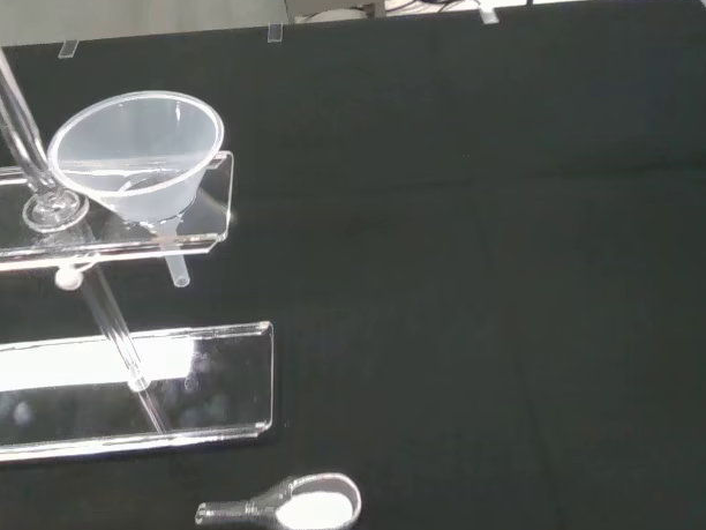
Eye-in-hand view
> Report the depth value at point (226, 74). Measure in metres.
Its depth is about 0.830 metres.
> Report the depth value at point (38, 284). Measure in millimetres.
It's roughly 612 millimetres from the lens.
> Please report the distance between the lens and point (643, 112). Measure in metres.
That's 0.748 metres.
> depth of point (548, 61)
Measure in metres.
Around 0.821 metres.
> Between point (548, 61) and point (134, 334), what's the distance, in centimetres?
The distance is about 55.7 centimetres.
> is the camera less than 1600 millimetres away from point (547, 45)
yes
